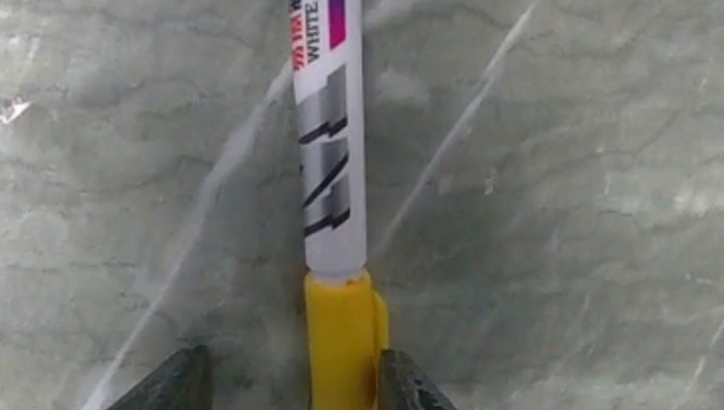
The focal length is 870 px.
Operator: How far into the scene is pixel (708, 384), counting from the camera, in m? A rough figure will do. Just the number.
Robot: 0.18
Operator: What's the depth to pixel (356, 159), in m? A rough figure will do. Just the number.
Robot: 0.14
Operator: Looking at this photo, what's the depth of pixel (369, 71), in m? A rough figure will do. Just the number.
Robot: 0.14
Operator: What is the Euclidean distance between pixel (125, 201) and pixel (369, 71), in m? A rough figure will do. Just the number.
Robot: 0.04
Operator: distance camera pixel (125, 201)
In m, please. A rough figure will do. Just the number.
Robot: 0.14
